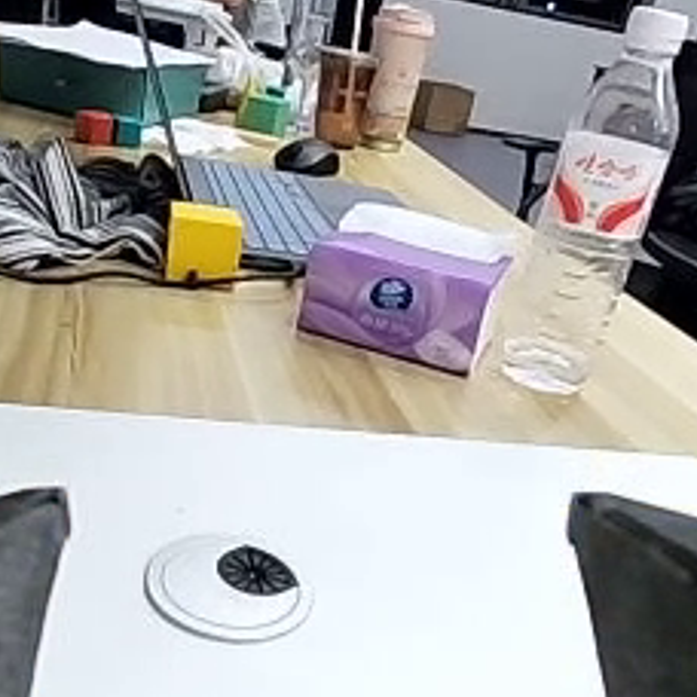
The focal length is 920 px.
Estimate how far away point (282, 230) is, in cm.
76.2
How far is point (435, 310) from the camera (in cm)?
58.3
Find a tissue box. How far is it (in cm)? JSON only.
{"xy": [405, 282], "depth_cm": 58.2}
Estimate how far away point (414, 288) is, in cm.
58.2
